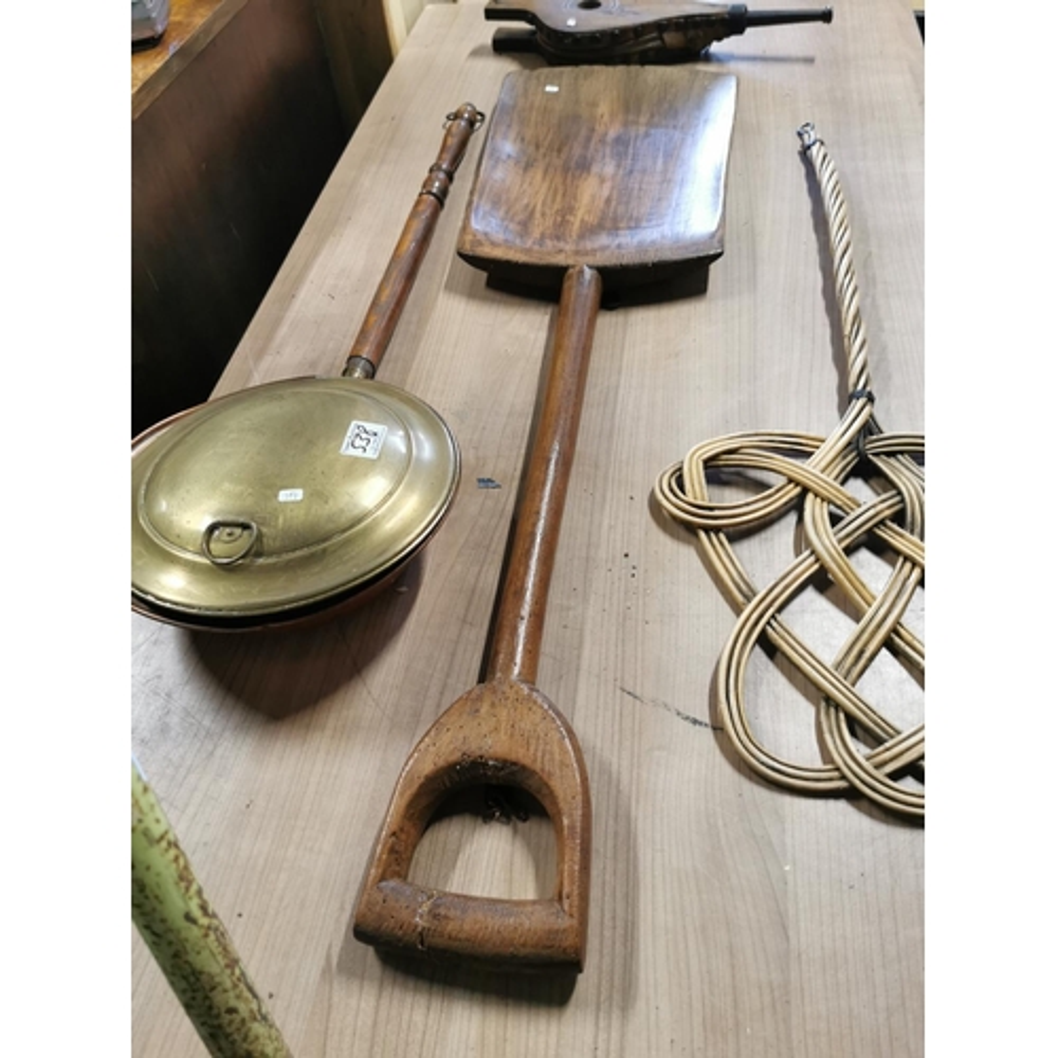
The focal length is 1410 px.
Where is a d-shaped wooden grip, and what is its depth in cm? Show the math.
Location: (485, 758)
Opposite edges: (460, 961), (517, 682)
Size in the image = √((517 − 460)² + (961 − 682)²) = 285 px
Real size ≈ 19.2 cm
Distance = focal length × real size / size in the image = 1410 × 19.2 / 285 = 95.0 cm
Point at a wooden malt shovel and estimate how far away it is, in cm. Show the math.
Location: (570, 233)
Opposite edges: (462, 957), (621, 75)
Size in the image = √((621 − 462)² + (957 − 75)²) = 896 px
Real size ≈ 84.4 cm
Distance = focal length × real size / size in the image = 1410 × 84.4 / 896 = 132.8 cm
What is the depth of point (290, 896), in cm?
97.5
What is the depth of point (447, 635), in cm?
109.9
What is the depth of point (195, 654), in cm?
110.1
